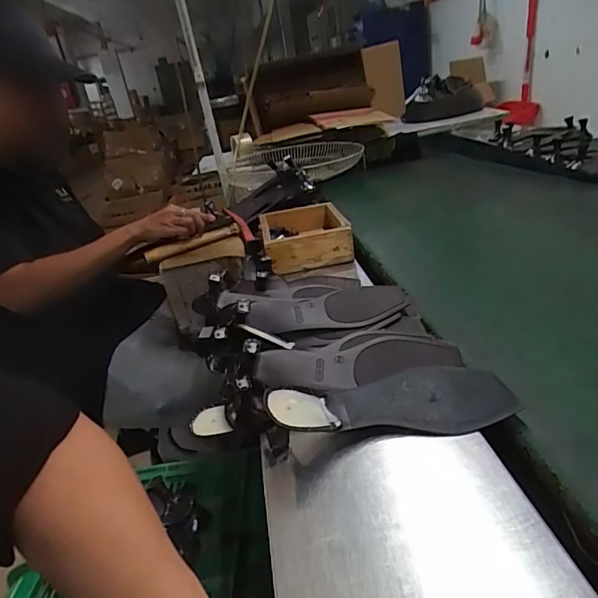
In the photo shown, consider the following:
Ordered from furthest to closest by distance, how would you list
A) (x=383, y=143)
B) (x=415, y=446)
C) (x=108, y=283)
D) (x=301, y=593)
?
1. (x=383, y=143)
2. (x=108, y=283)
3. (x=415, y=446)
4. (x=301, y=593)

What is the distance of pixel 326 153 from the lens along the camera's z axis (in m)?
1.614

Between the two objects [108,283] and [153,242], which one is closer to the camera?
[153,242]

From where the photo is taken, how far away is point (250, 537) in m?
0.616

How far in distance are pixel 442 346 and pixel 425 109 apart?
65.73 inches

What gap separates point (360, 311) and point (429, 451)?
21.2 centimetres

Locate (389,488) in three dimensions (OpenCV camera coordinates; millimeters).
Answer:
(73, 152, 369)

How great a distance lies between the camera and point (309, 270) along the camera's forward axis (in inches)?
31.29

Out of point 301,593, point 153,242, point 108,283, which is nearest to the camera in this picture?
point 301,593

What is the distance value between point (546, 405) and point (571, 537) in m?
0.140

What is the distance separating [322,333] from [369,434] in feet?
0.518

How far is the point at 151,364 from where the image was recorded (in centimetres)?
82.7

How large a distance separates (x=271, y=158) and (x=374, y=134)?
388 mm

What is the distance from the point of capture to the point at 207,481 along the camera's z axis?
2.332 feet

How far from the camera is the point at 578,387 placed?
0.465m

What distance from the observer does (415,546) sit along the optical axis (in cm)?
32.5

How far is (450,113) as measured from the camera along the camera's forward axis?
1882 mm

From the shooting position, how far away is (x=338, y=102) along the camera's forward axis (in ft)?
5.862

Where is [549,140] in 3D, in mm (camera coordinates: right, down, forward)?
(668, -422, 1226)

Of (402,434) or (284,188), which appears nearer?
(402,434)

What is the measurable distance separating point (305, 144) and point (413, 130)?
46.6 centimetres

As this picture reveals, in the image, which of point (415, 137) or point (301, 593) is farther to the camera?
point (415, 137)

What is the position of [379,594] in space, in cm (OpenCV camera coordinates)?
(5.2, 19.3, 30.0)
